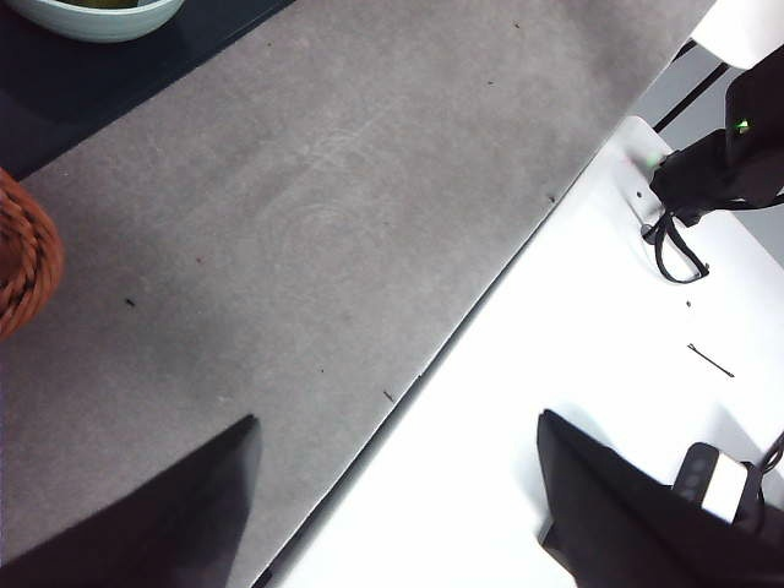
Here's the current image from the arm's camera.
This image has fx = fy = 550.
* **side shift to align with the bowl at (99,25) (centimetres; use signs: + is right):** -17
* **distance, fingertips to the woven brown basket at (31,245) (centimetres):** 20
* **TCP approach distance the bowl at (99,25) (centimetres):** 24
